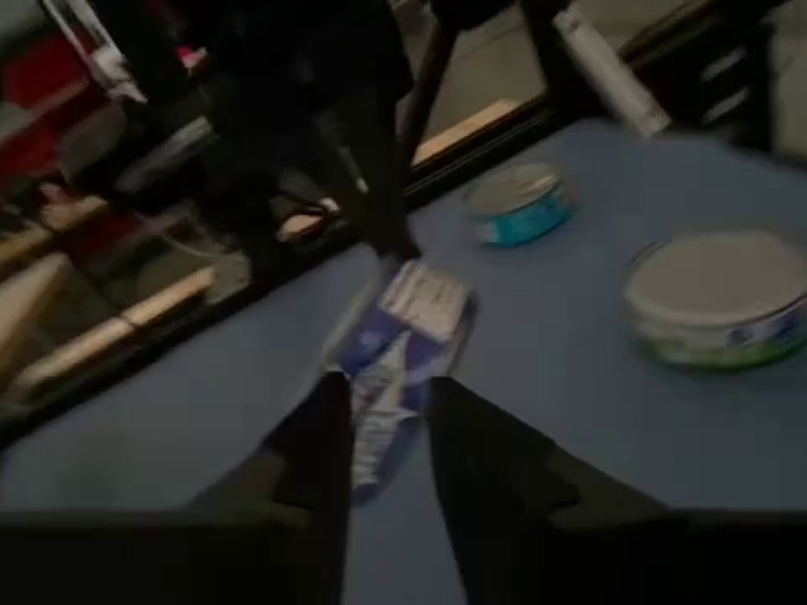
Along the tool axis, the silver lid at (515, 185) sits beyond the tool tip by 36.4 cm.
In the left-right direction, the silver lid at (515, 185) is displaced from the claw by 12.3 cm right.
